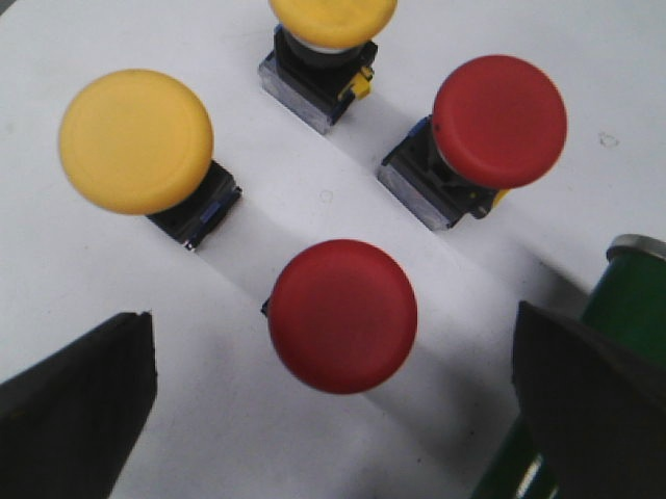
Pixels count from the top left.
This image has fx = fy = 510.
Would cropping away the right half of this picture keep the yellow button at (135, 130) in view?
yes
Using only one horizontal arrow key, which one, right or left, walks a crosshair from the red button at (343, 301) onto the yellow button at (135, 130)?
left
